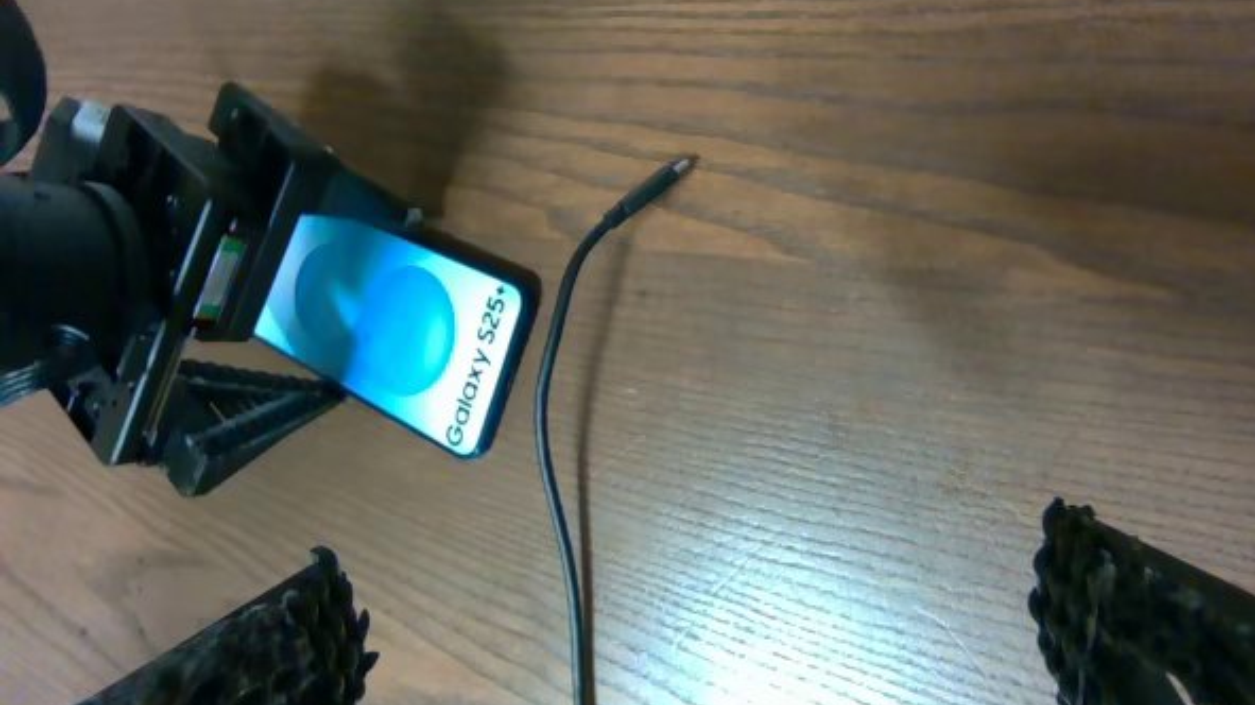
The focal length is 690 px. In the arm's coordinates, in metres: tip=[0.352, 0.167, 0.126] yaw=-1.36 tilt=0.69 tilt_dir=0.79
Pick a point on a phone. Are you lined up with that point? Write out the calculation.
Phone: at (393, 313)
Going straight down, the gripper lands at: (850, 515)
Offset right in the image ≈ -0.186 m
Offset up in the image ≈ 0.074 m
Image right, in the arm's axes = (cos(yaw), sin(yaw)) = (cos(-1.36), sin(-1.36)) = (0.209, -0.978)
Image up, in the arm's axes = (-sin(yaw), cos(yaw)) = (0.978, 0.209)
Move = offset right × image right + offset up × image up = -0.186 × (0.209, -0.978) + 0.074 × (0.978, 0.209) = (0.033, 0.197) m
Goal = tip + move = (0.352, 0.167) + (0.033, 0.197) = (0.385, 0.364) m
Distance to move = √(0.033² + 0.197²) = 0.200 m
Lined up (within 0.02 m)? 0.200 ≥ 0.02, so no
